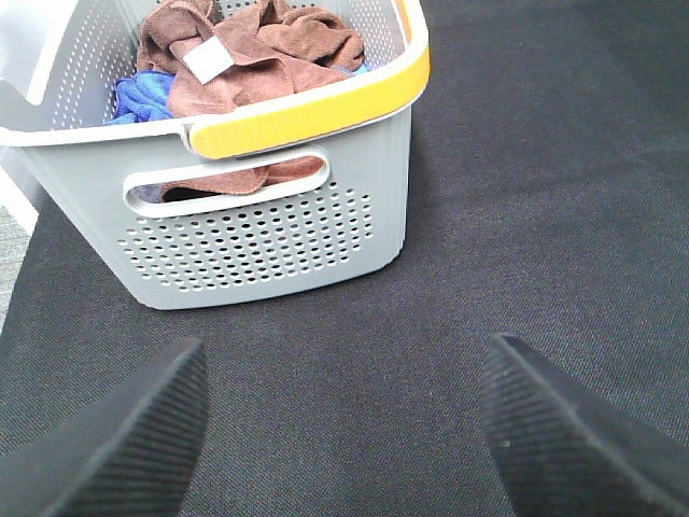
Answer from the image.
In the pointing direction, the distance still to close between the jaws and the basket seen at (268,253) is 252 millimeters.
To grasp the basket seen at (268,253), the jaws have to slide left.
